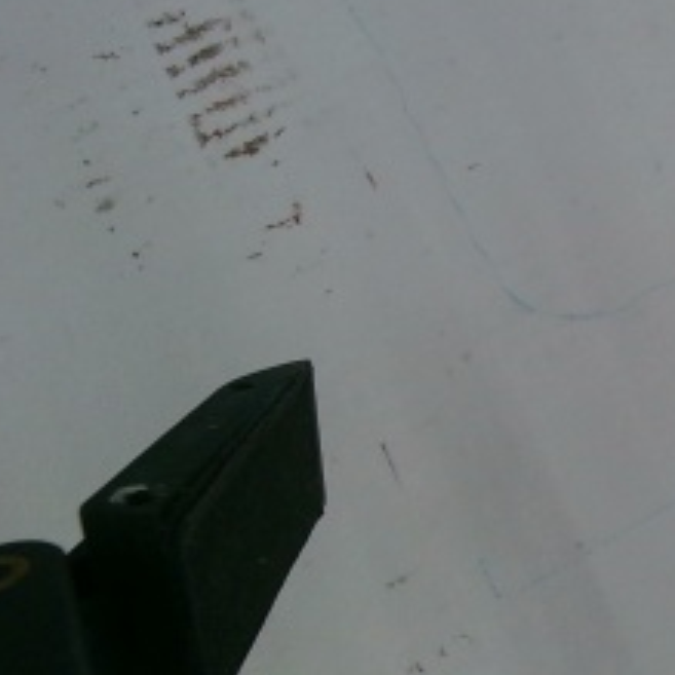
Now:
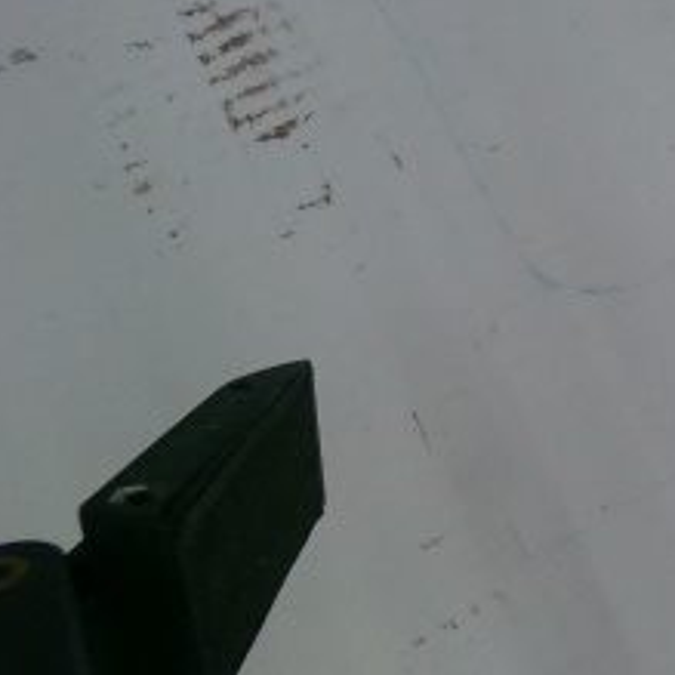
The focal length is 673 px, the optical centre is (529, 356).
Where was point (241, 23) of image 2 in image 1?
[212, 34]
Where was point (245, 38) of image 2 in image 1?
[214, 50]
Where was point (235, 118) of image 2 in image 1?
[203, 134]
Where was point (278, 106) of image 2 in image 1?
[248, 121]
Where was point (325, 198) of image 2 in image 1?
[294, 217]
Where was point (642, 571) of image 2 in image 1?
[619, 612]
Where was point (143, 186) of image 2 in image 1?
[105, 204]
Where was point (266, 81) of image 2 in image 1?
[236, 95]
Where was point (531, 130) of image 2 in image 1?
[511, 148]
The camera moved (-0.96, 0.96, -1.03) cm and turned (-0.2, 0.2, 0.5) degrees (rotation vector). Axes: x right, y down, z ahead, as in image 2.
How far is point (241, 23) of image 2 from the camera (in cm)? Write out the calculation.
Same point in image 1: (212, 34)
Lens distortion: small
Corrected for the turn = (212, 34) rotated by (0.2, -0.2, -0.5) degrees = (206, 33)
Parallax in x = 206 - 241 = -35 px
Pixels from centre = 206 - 529 = -323 px
Depth = (focal length * move right - pixels from centre * move ahead) / parallax = (673 * (-0.96) - (-323) * (-1.03)) / (-35) = (-646.08 - 332.69) / (-35) = -978.77 / (-35) = 28.0 cm
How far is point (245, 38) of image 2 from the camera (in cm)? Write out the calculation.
Same point in image 1: (214, 50)
Lens distortion: small
Corrected for the turn = (214, 50) rotated by (0.2, -0.2, -0.5) degrees = (208, 49)
Parallax in x = 208 - 245 = -37 px
Pixels from centre = 208 - 529 = -321 px
Depth = (focal length * move right - pixels from centre * move ahead) / parallax = (673 * (-0.96) - (-321) * (-1.03)) / (-37) = (-646.08 - 330.63) / (-37) = -976.71 / (-37) = 26.4 cm
